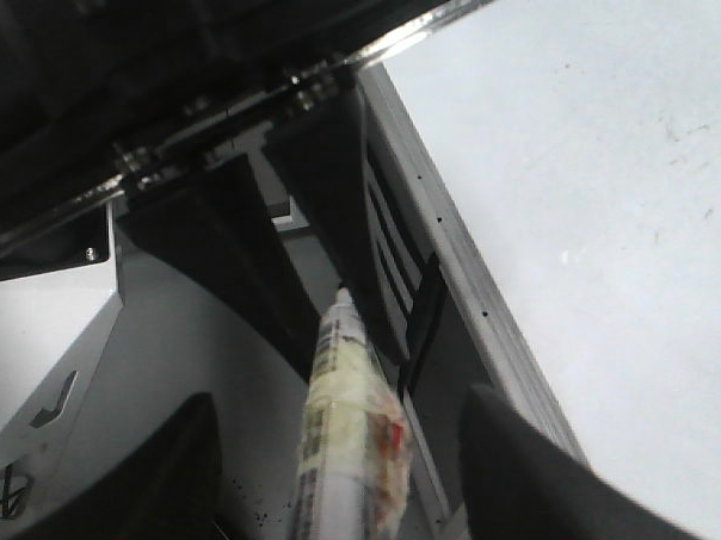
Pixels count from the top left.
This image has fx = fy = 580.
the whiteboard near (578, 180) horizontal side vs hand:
right
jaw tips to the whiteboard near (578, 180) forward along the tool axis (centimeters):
18.1
